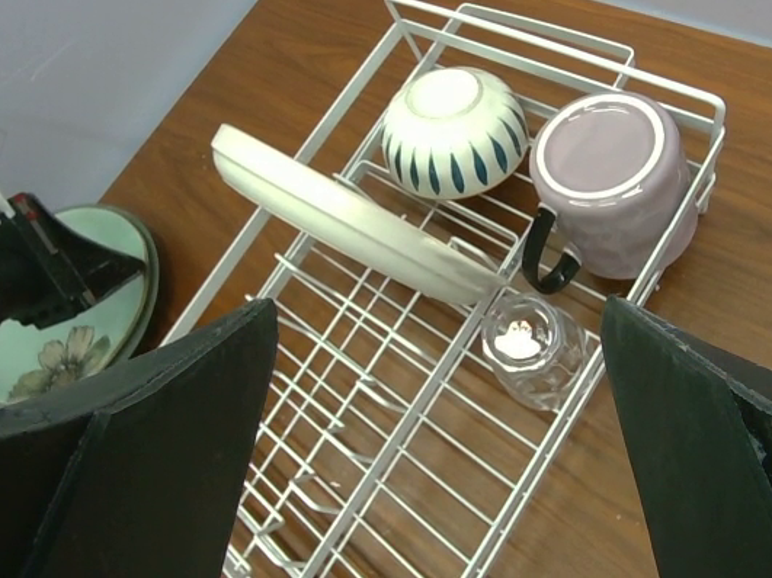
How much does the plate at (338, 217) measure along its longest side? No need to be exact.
Somewhere around 0.16 m.
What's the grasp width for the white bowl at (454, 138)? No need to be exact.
It's about 0.10 m across.
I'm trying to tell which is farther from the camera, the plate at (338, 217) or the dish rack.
The dish rack, I'd say.
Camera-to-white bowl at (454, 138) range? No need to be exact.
Depth: 0.39 m.
